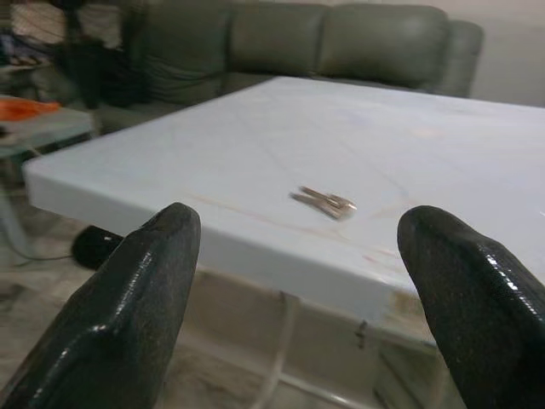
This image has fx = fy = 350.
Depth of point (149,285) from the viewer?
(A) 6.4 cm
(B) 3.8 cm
(A)
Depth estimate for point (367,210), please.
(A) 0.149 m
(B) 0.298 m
(B)
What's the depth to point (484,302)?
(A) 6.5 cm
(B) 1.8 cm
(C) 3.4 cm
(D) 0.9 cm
(A)
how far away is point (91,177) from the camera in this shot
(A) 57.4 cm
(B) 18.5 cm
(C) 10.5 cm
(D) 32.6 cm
(D)
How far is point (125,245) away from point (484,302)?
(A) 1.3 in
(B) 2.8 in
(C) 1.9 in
(B)
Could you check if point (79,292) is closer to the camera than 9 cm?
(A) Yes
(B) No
(A)
